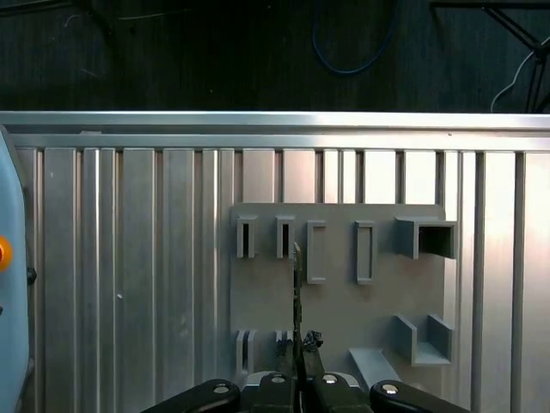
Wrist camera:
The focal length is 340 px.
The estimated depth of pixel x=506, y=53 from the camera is 111.7cm.
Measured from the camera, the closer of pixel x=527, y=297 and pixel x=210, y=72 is pixel x=527, y=297.
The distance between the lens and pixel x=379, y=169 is 33.2cm.
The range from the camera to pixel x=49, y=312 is 33.6cm.
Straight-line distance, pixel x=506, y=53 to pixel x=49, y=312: 141.1cm.
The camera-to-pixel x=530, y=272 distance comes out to 33.5cm.
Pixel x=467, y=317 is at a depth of 33.5cm.
